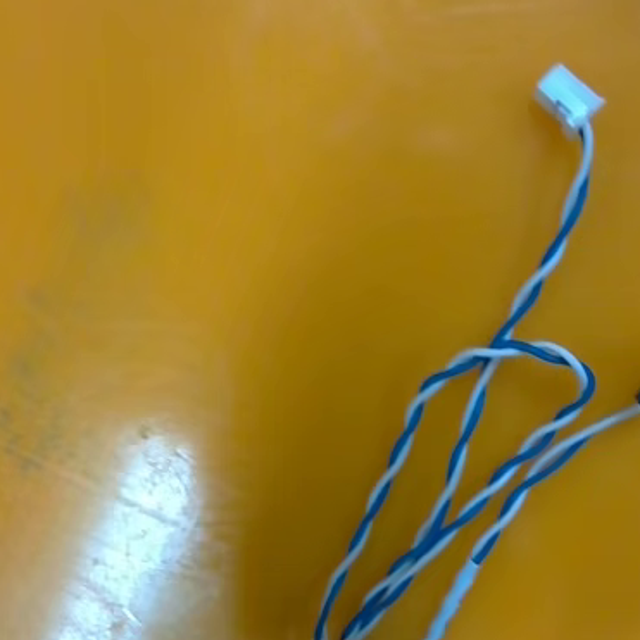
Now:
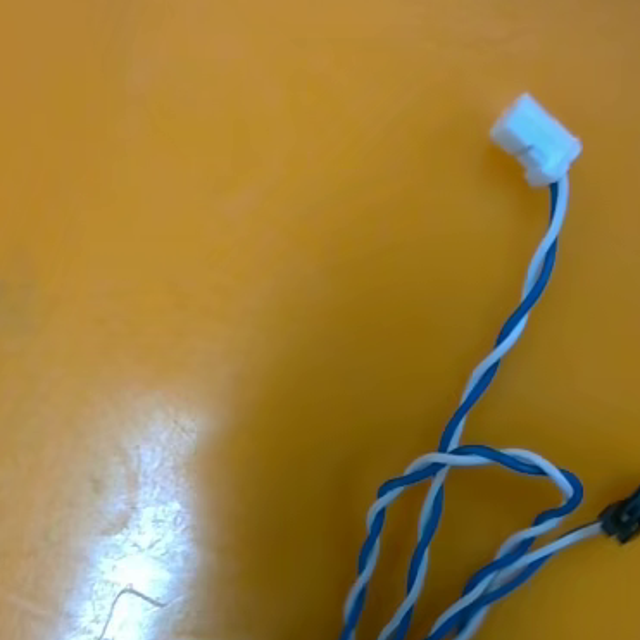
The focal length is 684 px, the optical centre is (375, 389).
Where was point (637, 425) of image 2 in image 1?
out of view
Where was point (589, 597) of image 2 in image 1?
[618, 477]
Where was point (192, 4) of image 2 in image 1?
out of view
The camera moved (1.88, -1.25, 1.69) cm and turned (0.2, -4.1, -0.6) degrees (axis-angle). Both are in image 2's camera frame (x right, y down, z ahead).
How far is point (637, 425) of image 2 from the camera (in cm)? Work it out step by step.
In image 1: out of view, so can't triangulate
Depth ≈ 8.3 cm
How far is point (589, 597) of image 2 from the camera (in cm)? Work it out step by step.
In image 1: (618, 477)
Lens distortion: small
With the camera's turn undone = (618, 477) rotated by (-0.2, 4.1, 0.6) degrees = (674, 485)
Shift in y = 485 − 597 = -112 px
Pixels from centre = 485 − 389 = 96 px
Depth = (focal length × move down − pixels from centre × move ahead) / shift = (684 × (-1.25) − 96 × 1.69) / (-112) = (-855 − 162.24) / (-112) = -1017.24 / (-112) = 9.1 cm
